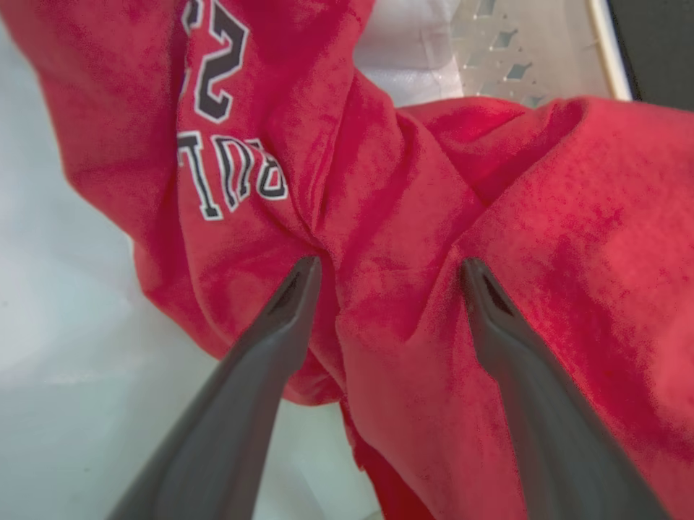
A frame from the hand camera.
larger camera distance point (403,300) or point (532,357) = point (403,300)
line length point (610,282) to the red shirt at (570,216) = 0.8 inches
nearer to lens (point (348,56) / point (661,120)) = point (661,120)
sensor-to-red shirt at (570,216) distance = 3.5 inches
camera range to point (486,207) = 3.9 inches
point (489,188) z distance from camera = 4.1 inches
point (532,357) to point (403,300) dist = 1.7 inches
